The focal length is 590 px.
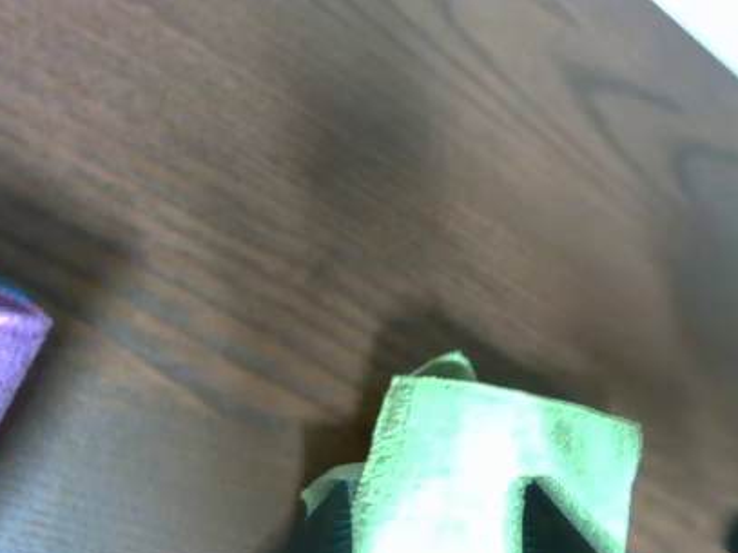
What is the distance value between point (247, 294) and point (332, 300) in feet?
0.122

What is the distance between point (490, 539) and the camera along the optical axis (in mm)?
232

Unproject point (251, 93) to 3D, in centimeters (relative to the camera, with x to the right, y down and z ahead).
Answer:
(-5.1, -8.0, 26.6)

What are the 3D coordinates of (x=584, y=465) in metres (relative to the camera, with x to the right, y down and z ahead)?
(0.096, 0.084, 0.252)

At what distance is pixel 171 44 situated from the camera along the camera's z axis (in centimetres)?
25.6

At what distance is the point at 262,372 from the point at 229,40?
14.4cm

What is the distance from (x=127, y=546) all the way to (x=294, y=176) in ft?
0.525

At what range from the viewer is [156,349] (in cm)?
23.3

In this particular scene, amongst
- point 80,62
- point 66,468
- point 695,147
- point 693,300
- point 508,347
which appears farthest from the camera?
point 695,147

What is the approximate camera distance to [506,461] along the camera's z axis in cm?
23.4

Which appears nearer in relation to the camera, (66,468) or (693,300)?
(66,468)

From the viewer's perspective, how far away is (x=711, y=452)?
346mm

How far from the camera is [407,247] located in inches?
11.18

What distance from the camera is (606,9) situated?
370 mm

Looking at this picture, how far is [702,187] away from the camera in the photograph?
384 mm

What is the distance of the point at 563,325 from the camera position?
314mm

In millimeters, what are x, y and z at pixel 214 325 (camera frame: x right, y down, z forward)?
(-61, 20, 243)

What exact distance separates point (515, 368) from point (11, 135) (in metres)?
0.238

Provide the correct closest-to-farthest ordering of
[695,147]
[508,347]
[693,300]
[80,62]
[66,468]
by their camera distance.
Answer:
1. [66,468]
2. [80,62]
3. [508,347]
4. [693,300]
5. [695,147]

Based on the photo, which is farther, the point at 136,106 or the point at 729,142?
the point at 729,142

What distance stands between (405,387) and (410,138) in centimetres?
13.2

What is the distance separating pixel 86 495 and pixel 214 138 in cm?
14.6

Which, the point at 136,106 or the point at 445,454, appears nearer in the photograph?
the point at 445,454
